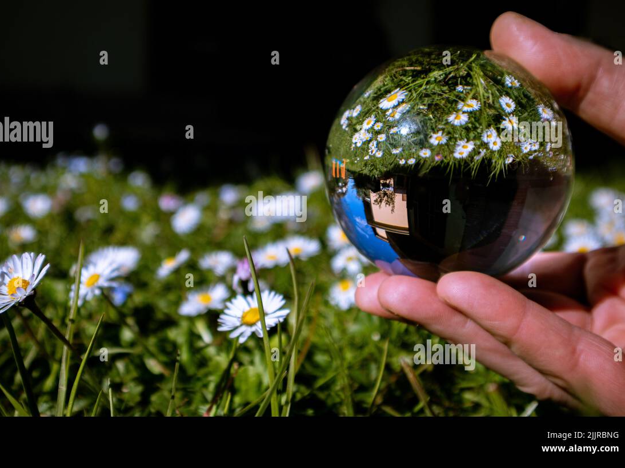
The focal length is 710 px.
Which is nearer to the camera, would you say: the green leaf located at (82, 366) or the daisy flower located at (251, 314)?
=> green leaf
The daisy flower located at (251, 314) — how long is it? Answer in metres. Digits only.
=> 0.026
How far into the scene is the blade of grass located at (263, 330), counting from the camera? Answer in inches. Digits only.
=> 8.7
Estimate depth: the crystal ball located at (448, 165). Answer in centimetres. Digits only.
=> 22.8
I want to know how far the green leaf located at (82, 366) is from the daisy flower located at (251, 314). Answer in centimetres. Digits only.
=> 6.2
